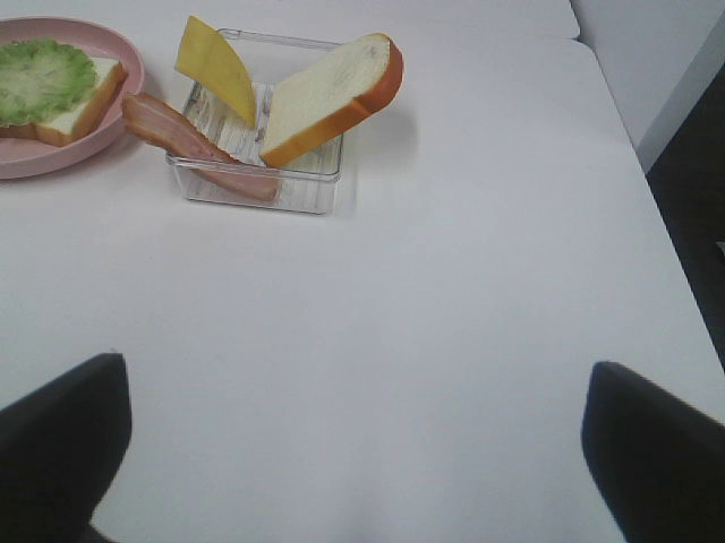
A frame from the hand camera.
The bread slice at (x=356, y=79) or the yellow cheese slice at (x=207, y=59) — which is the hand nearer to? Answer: the bread slice
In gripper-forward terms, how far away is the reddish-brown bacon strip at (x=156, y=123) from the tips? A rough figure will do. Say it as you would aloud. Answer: three hundred twenty-two millimetres
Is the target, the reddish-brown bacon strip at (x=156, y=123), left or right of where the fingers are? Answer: left
